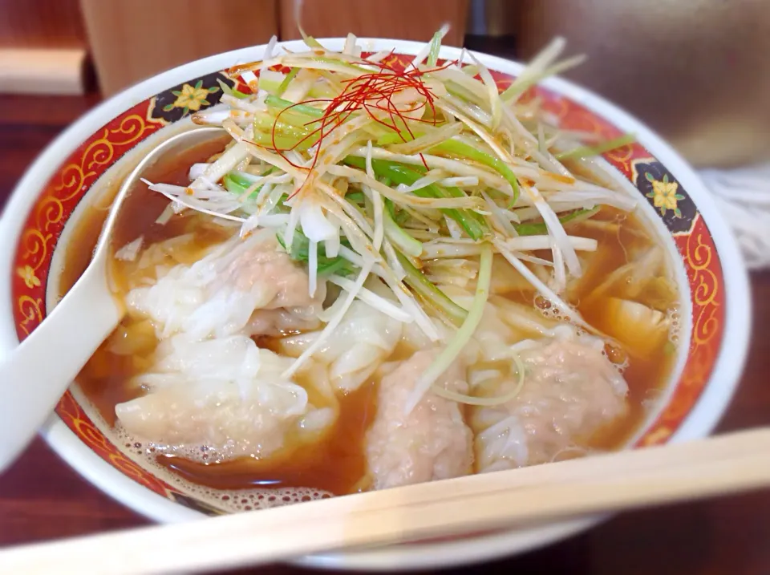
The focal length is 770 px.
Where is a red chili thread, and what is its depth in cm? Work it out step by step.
Pixel: (366, 102)
Edges: (261, 147), (451, 63)
Size in pixels = √((451 − 261)² + (147 − 63)²) = 208 px
Physical size ≈ 6.2 cm
Depth = focal length × physical size / size in pixels = 770 × 6.2 / 208 = 23.0 cm
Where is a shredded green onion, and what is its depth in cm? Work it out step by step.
Pixel: (460, 332)
Edges: (409, 412), (491, 245)
Size in pixels = √((491 − 409)² + (412 − 245)²) = 186 px
Physical size ≈ 5.2 cm
Depth = focal length × physical size / size in pixels = 770 × 5.2 / 186 = 21.5 cm
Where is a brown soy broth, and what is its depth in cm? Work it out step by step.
Pixel: (354, 407)
Edges: (108, 340), (671, 364)
Size in pixels = √((671 − 108)² + (364 − 340)²) = 564 px
Physical size ≈ 15.5 cm
Depth = focal length × physical size / size in pixels = 770 × 15.5 / 564 = 21.2 cm
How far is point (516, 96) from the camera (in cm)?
23.5
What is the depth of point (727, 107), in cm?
19.9
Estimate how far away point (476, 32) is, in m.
0.259
